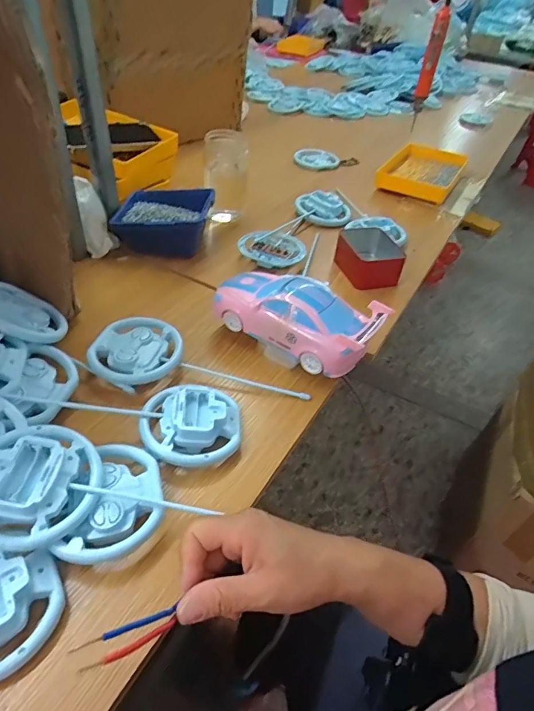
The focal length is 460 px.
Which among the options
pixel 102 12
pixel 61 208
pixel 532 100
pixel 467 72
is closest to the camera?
pixel 61 208

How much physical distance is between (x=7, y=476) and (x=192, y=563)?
0.17 metres

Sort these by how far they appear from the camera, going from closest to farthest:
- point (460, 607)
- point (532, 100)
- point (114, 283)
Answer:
1. point (460, 607)
2. point (114, 283)
3. point (532, 100)

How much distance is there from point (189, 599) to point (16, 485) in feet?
0.57

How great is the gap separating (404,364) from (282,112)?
2.873 ft

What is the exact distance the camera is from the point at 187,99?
101.2cm

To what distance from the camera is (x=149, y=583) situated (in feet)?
1.17

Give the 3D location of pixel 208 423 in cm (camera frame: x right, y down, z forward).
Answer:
(-5.6, 6.6, 44.0)

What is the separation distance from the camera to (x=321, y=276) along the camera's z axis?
2.578ft

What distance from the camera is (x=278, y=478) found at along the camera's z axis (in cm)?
127.0

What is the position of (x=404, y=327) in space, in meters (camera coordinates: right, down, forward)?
(0.483, -0.097, 1.601)

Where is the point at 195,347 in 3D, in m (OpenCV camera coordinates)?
(-0.094, -0.011, 0.597)

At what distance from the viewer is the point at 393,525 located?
1219 millimetres

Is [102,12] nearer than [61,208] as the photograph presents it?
No

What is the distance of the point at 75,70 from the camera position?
1.823 feet

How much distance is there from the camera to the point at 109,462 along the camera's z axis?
1.325 feet

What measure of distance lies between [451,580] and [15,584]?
0.32 m

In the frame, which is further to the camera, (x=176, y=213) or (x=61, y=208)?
(x=176, y=213)

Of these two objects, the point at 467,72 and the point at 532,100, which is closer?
the point at 532,100

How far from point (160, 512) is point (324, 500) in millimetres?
938

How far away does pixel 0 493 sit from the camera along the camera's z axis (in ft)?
1.14

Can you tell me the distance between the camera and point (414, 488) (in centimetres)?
127.8

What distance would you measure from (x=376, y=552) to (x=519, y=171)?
64.66 inches
